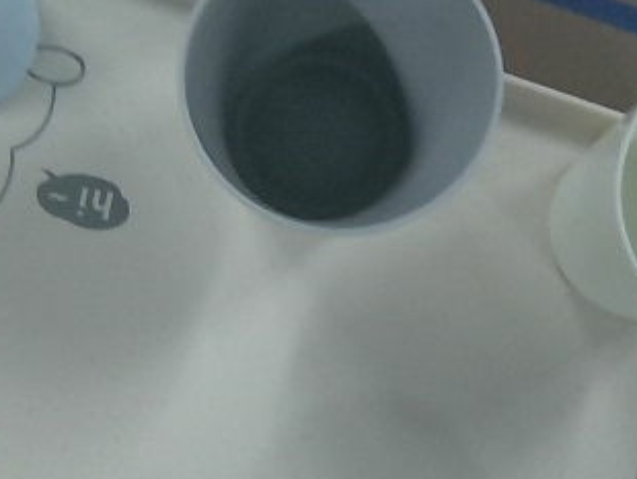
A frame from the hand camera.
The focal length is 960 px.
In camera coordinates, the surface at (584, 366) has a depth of 30.5 cm.
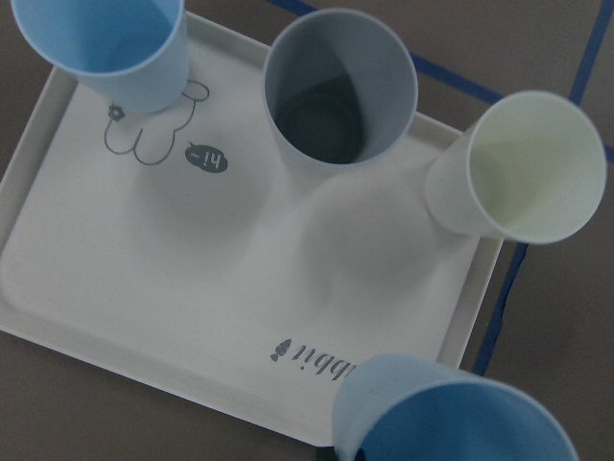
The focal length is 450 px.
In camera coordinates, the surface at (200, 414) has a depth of 30.9 cm.
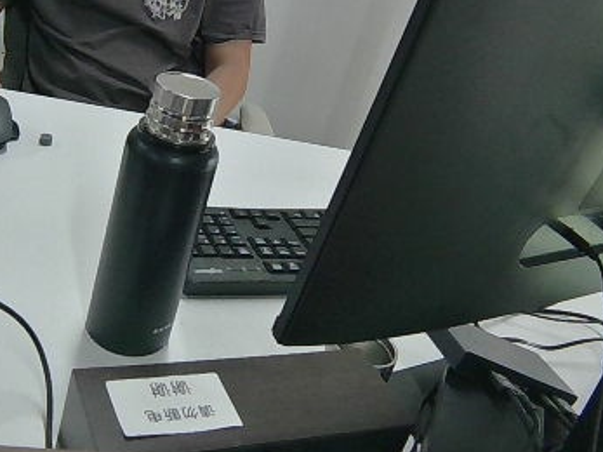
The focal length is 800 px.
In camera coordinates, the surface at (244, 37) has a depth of 138.0 cm.
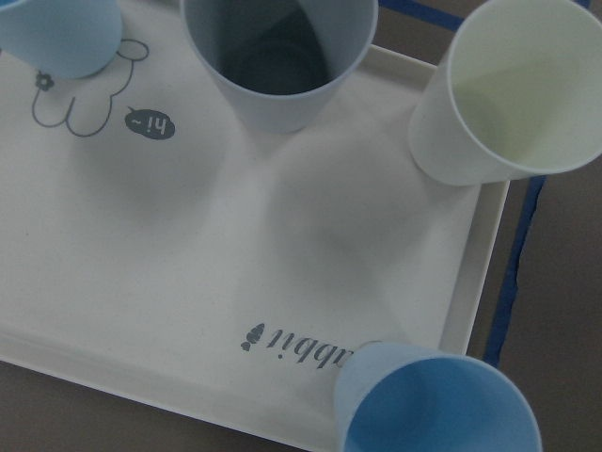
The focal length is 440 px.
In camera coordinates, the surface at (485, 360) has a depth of 25.2 cm.
